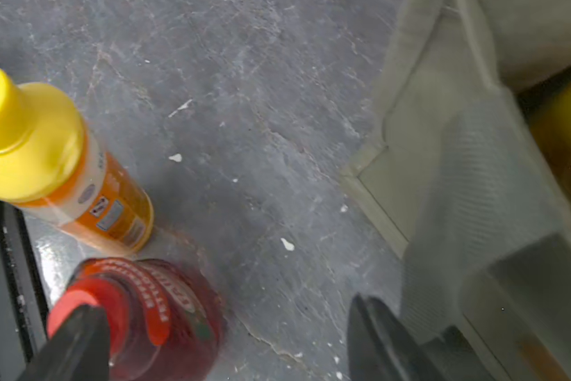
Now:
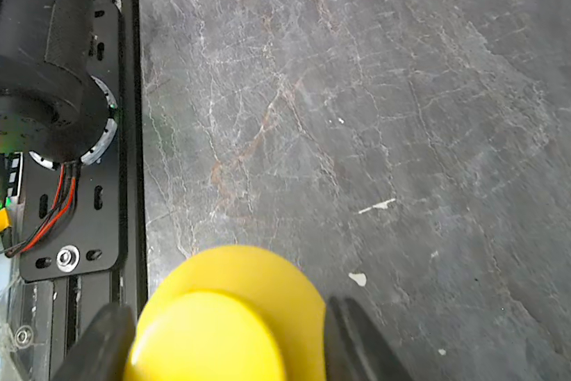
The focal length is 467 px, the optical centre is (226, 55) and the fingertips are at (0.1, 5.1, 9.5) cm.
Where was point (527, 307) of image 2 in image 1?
[281, 134]
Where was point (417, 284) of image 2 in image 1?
[214, 146]
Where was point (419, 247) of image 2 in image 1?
[212, 123]
